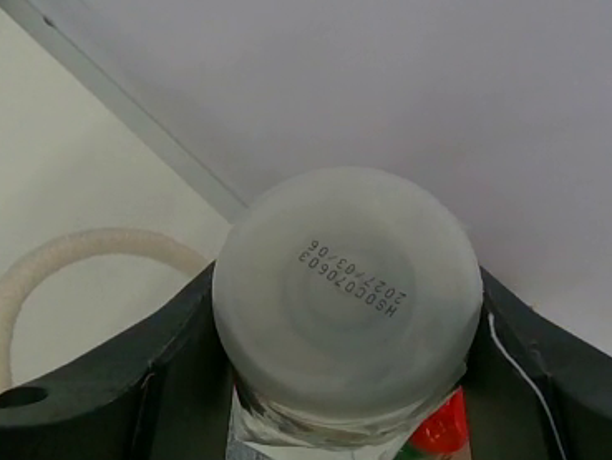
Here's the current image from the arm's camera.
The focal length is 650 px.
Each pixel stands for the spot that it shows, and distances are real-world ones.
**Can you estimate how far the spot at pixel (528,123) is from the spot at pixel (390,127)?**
~7.9 centimeters

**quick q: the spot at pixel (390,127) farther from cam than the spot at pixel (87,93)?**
No

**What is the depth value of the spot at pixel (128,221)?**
~44.5 centimeters

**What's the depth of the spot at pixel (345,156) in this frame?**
~37.9 centimeters

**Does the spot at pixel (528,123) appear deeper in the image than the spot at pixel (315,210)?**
Yes

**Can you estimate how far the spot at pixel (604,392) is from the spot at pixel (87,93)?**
~44.6 centimeters

